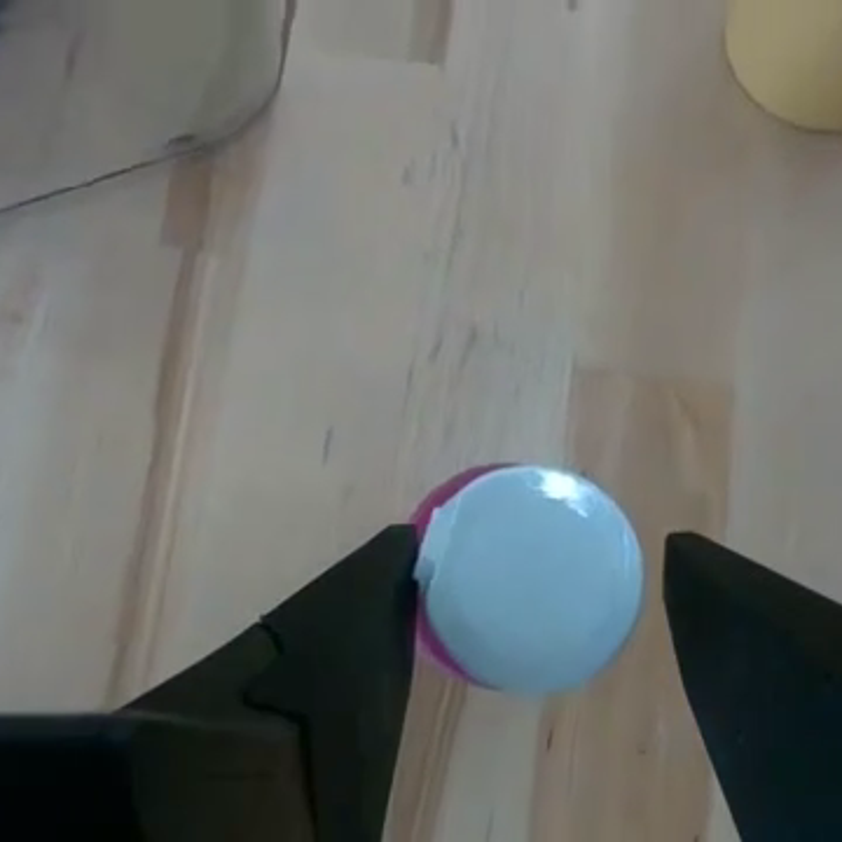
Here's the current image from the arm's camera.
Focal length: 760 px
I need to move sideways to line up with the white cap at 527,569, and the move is 0.004m left.
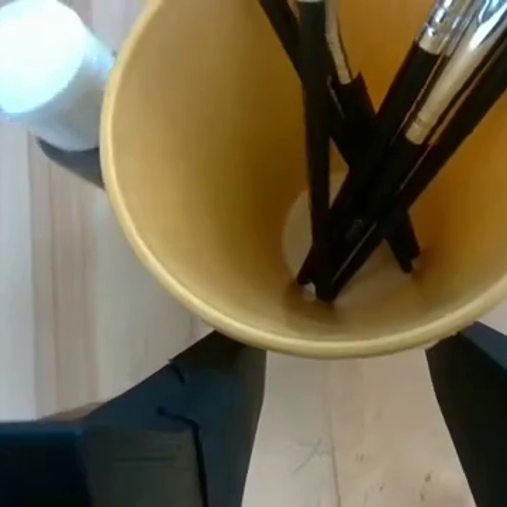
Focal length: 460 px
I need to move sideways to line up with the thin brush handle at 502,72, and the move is 0.021m right.
